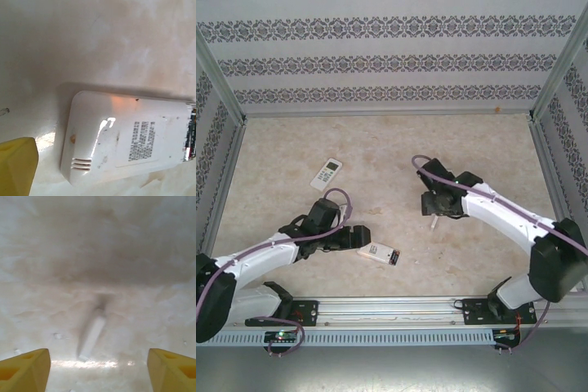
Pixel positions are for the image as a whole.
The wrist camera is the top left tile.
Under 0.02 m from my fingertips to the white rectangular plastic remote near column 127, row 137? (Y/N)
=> N
